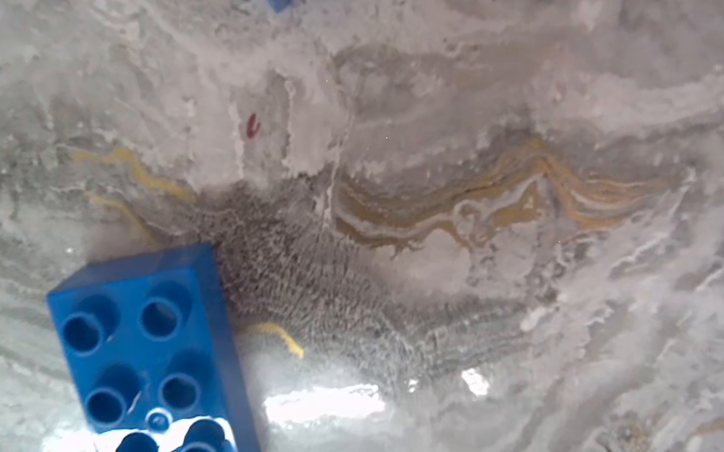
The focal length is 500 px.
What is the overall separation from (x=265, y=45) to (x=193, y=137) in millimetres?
25

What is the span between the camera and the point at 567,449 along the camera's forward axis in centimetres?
14.2

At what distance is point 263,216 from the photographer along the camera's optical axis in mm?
119

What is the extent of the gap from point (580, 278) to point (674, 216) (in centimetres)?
2.7

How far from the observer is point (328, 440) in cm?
13.4

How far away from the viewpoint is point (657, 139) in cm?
12.5

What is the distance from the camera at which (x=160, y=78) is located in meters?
0.109

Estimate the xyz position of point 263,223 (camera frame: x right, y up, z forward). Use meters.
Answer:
(-0.024, 0.001, 0.119)

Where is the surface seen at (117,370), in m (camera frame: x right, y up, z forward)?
(-0.054, -0.030, 0.103)

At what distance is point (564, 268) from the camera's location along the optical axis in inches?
5.12

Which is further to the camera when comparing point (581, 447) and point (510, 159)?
point (581, 447)

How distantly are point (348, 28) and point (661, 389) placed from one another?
0.404 feet

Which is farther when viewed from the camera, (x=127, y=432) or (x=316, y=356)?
(x=316, y=356)

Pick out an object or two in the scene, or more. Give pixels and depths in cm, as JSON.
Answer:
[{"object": "long blue brick", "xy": [158, 398], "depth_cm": 10.3}]

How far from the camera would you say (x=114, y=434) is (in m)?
0.106

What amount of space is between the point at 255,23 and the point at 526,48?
0.201 feet

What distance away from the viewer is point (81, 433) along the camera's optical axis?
4.96 inches
